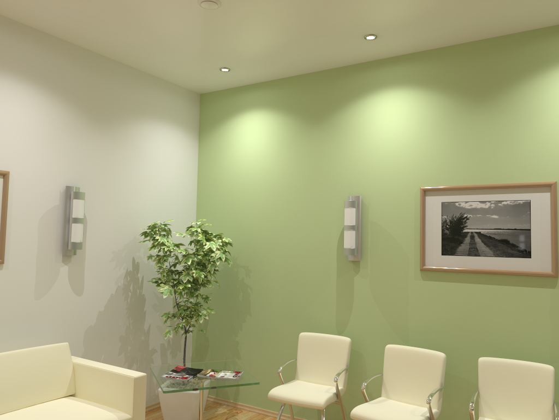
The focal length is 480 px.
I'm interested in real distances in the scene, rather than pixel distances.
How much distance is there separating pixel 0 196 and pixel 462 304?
3647 mm

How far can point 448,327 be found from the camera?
3.88 meters

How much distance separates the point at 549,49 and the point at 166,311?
4.15 metres

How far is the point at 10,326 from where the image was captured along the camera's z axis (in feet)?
12.0

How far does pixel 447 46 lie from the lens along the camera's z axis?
404 centimetres

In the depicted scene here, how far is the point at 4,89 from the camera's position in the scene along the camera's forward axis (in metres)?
3.66

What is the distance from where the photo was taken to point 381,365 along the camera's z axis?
4157mm

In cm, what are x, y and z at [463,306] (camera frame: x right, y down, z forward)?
(145, 76, 383)

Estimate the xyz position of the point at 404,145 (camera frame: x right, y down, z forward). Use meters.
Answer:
(1.08, -0.56, 4.18)

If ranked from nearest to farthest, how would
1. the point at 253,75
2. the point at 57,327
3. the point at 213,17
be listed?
1. the point at 213,17
2. the point at 57,327
3. the point at 253,75

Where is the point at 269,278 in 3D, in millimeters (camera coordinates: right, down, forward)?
(-95, 679, 4835)

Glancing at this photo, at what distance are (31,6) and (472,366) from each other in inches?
168

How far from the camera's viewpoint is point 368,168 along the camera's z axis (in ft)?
14.3

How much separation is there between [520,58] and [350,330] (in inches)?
103

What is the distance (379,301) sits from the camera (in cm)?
421

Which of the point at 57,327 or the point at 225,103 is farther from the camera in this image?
the point at 225,103

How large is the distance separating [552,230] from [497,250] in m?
0.40

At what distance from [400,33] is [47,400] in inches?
150

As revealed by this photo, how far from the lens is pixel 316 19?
361 centimetres

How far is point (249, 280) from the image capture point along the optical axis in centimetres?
497

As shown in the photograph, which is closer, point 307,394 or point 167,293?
point 307,394

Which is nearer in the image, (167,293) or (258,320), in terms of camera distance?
(167,293)

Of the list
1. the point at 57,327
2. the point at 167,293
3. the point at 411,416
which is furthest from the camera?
the point at 167,293
